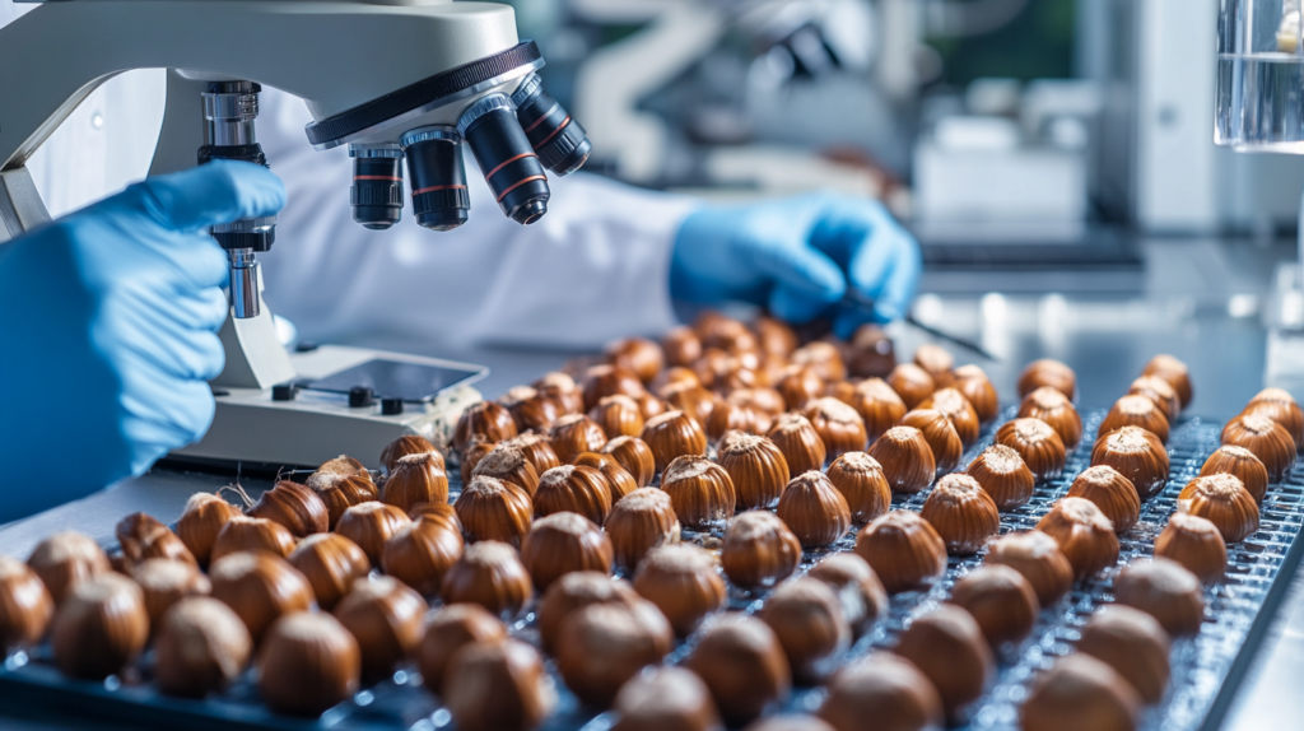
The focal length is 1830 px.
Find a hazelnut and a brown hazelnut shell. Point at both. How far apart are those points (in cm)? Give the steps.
Hazelnut: at (610, 648), depth ≈ 42.6 cm
Brown hazelnut shell: at (949, 656), depth ≈ 42.4 cm
Gap in the image plane ≈ 7.9 cm
Depth gap = 42.6 - 42.4 = 0.2 cm
Distance = √(gap in the image plane² + depth gap²) = √(7.9² + 0.2²) = 7.9 cm
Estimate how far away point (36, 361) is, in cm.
49.1
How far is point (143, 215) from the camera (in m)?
0.497
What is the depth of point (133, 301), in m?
0.491
